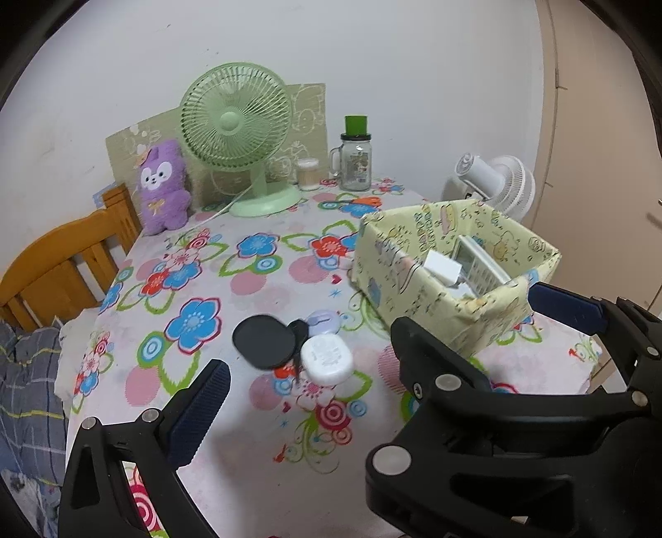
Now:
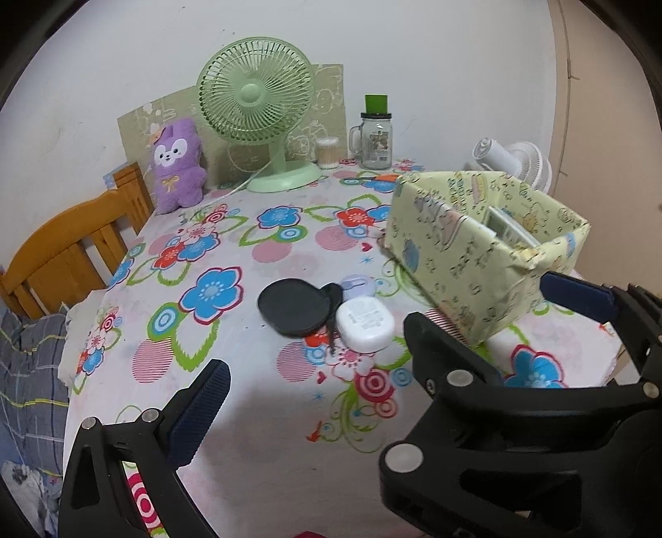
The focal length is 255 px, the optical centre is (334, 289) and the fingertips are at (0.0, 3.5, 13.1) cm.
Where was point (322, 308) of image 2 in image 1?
[289, 344]
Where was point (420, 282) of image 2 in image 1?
[382, 317]
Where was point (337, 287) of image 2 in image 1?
[303, 323]
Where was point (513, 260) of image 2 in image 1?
[458, 312]
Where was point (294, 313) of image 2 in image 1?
[264, 348]
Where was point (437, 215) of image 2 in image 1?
[393, 260]
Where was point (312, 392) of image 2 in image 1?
[279, 420]
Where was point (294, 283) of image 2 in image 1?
[265, 319]
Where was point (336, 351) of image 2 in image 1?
[301, 383]
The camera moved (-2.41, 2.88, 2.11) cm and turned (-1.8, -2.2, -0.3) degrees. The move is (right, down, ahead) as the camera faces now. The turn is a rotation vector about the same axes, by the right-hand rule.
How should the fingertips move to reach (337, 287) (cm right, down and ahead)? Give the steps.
Match in image 1: (303, 323)
Lens distortion: small
Without the rotation = (303, 323) rotated by (1.8, 2.2, 0.3) degrees = (313, 315)
Parallax in y = 315 − 287 = 28 px
Pixels from centre = 315 − 289 = 26 px
Depth = (focal length × move down − pixels from centre × move ahead) / parallax = (255 × 2.88 − 26 × 2.11) / 28 = (734.4 − 54.86) / 28 = 679.54 / 28 = 24.3 cm
Right of the camera = (x − centre x) × depth / focal length = (337 − 334) × 24.3 / 255 = 0.3 cm
Down from the camera = (y − centre y) × depth / focal length = (287 − 289) × 24.3 / 255 = -0.2 cm
From the fingertips = (right, down, depth) − fingertips = (0.3, -0.2, 24.3) − (0.0, 3.5, 13.1) = (0.3, -3.7, 11.2) cm
Between the fingers? no
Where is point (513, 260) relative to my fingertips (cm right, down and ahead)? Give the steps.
Match in image 1: (458, 312)
Lens distortion: too large to triangulate
Depth ≈ 13.0 cm
Right of the camera ≈ 11.2 cm
Down from the camera ≈ -1.8 cm
From the fingertips = (right, down, depth) − fingertips = (11.2, -1.8, 13.0) − (0.0, 3.5, 13.1) = (11.2, -5.3, -0.1) cm
Between the fingers? no
